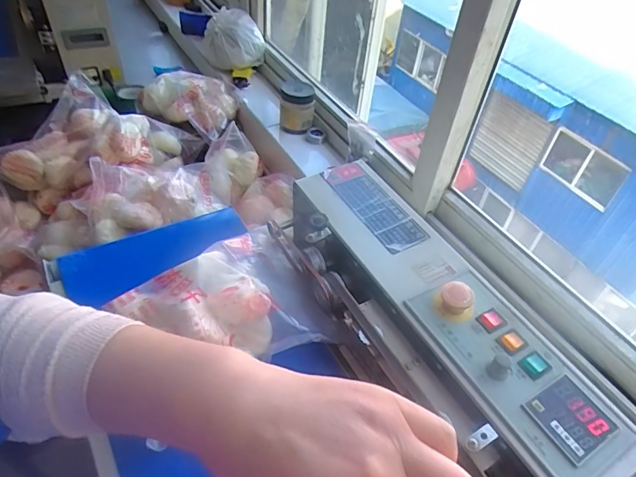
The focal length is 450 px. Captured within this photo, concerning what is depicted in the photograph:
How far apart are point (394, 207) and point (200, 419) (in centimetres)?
49.0

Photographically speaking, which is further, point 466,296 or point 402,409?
point 466,296

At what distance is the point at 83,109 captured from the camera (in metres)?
1.083

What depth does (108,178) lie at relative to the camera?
0.875 m

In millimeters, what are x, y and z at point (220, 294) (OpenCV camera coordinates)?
(-114, 66, 534)

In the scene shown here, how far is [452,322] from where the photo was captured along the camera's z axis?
0.527m

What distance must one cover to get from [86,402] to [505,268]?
2.420ft

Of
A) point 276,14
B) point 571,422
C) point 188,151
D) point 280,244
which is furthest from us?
point 276,14

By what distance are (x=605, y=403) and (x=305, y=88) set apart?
0.898 meters

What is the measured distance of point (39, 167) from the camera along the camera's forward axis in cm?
101.2

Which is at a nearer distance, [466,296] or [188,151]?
[466,296]

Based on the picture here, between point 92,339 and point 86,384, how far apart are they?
0.027m

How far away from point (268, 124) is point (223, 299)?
0.771 meters

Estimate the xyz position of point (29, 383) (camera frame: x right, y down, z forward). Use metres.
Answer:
(-0.171, 0.086, 0.276)

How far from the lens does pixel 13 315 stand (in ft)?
0.988

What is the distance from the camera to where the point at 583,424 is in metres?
0.442

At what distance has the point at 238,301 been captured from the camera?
532 mm

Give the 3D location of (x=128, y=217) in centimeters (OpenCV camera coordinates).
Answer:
(-35.7, -4.0, 86.9)

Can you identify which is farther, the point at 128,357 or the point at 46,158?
the point at 46,158

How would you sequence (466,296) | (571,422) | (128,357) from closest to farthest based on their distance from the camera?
(128,357), (571,422), (466,296)

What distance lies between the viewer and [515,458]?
1.421 feet

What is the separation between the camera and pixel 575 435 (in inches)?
17.09

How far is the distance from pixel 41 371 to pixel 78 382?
0.082ft
